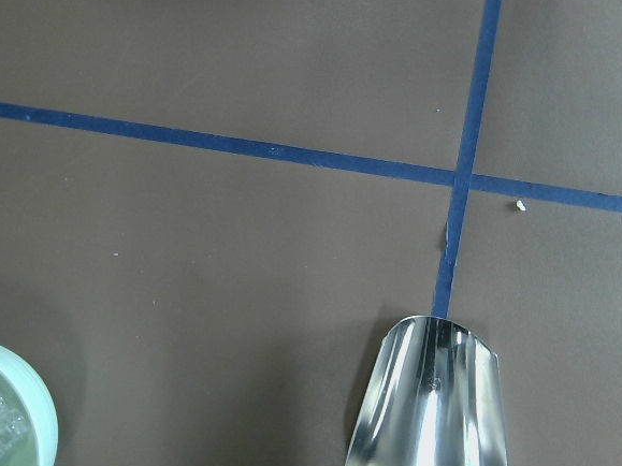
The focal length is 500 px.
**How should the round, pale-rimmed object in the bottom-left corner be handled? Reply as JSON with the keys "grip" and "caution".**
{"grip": "hold it gently by the rim or support it from the sides", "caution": "keep it level so nothing inside spills"}

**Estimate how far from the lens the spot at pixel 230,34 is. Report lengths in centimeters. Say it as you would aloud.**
Thirty-two centimetres

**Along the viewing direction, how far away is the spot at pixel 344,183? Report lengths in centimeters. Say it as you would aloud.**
Thirty-two centimetres

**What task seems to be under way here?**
It looks like scooping something to or from a container, though the photo alone doesn't confirm it.

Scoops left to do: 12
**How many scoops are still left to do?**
12 scoops

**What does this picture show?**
A shiny, curved metal scoop-like object sits at the bottom of a grey surface crossed by blue lines, with part of a pale-rimmed round container in the lower-left corner.

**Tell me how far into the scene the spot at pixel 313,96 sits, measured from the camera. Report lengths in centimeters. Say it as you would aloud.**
Thirty-two centimetres

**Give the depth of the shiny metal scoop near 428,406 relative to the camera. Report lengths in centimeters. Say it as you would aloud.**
Thirty centimetres

